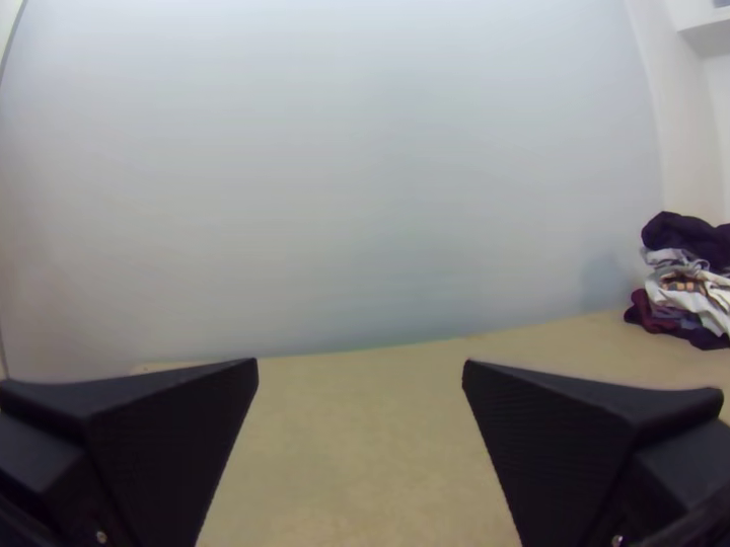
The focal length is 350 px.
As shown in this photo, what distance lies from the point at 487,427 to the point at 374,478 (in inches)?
7.80

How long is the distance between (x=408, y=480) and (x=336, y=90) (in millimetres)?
572

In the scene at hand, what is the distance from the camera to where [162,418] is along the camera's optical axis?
0.058 m

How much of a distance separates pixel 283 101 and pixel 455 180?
340 millimetres

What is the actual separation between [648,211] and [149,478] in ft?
4.024

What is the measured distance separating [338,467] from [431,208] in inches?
18.77

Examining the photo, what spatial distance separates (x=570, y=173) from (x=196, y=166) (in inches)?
30.68

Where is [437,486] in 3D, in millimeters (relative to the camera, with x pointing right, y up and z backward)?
(58, -167, -234)

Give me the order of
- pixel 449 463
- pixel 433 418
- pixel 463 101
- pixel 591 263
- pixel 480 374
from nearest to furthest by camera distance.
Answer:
pixel 480 374, pixel 449 463, pixel 433 418, pixel 463 101, pixel 591 263

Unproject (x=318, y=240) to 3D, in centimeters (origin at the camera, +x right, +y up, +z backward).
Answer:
(-7.6, 5.5, -57.5)

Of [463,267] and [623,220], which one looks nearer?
[463,267]

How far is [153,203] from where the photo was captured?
489 mm

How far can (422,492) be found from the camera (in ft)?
0.749

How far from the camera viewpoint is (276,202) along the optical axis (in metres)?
0.546

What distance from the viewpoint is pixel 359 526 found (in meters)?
0.196

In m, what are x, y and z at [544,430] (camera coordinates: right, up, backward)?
(0.040, -0.034, -0.064)

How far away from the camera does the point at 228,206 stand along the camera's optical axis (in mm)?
526

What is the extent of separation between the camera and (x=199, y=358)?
0.542 m

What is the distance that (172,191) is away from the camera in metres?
0.496

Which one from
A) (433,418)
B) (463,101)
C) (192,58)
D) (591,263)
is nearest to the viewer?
(433,418)

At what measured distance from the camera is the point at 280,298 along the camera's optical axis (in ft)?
1.871

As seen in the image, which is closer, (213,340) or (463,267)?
(213,340)

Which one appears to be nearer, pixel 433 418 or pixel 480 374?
pixel 480 374
